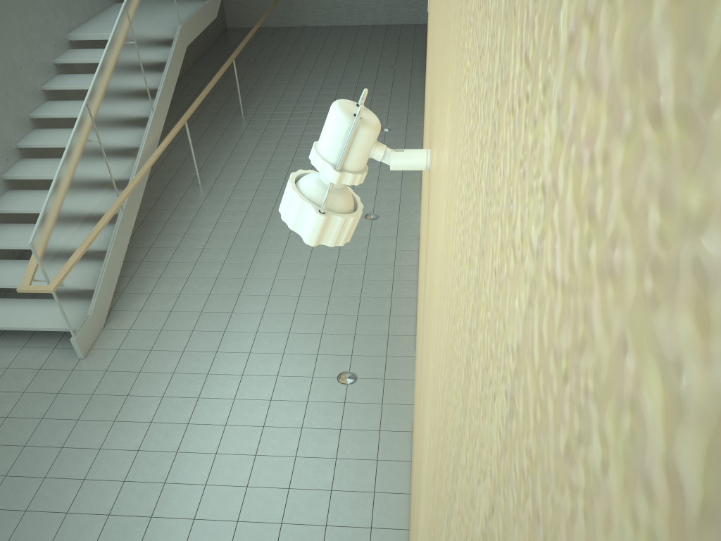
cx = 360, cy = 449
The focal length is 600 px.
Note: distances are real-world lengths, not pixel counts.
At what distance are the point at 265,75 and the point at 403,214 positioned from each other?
6374 mm

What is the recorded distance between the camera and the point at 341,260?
6.75 m

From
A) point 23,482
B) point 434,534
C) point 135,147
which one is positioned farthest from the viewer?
point 135,147

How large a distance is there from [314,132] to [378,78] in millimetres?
2795

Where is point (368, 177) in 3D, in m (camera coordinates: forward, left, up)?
(8.20, -0.11, 3.72)

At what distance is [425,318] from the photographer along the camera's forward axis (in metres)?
0.71

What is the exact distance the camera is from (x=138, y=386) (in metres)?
5.39

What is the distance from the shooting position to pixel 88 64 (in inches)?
329

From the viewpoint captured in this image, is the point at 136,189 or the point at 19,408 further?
the point at 136,189

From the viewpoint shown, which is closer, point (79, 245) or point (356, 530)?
point (356, 530)

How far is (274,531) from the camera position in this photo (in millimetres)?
4253

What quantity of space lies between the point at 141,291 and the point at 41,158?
2244mm

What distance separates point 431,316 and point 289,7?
1672 cm

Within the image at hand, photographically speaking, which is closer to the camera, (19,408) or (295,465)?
(295,465)

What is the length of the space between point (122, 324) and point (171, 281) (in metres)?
0.85

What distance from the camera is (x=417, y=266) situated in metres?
6.60

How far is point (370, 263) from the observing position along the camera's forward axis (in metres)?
6.68

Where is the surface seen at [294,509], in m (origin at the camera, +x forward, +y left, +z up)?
(4.38, 0.48, -0.44)

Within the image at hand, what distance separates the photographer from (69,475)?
4.69 m

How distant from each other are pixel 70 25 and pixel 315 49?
6.19m

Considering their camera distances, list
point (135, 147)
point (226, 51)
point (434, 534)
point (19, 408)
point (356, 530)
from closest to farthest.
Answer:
point (434, 534) → point (356, 530) → point (19, 408) → point (135, 147) → point (226, 51)

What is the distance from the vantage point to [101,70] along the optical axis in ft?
19.1

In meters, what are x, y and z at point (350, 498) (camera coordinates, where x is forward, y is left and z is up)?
(4.43, 0.08, -0.36)
